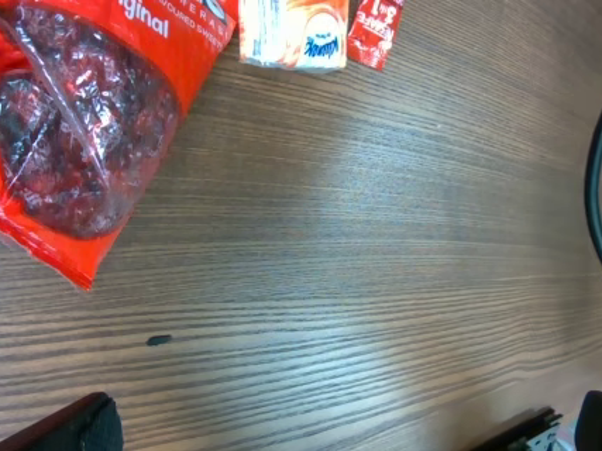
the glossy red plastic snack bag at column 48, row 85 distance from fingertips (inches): 5.1
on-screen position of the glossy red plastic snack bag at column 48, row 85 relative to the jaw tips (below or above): above
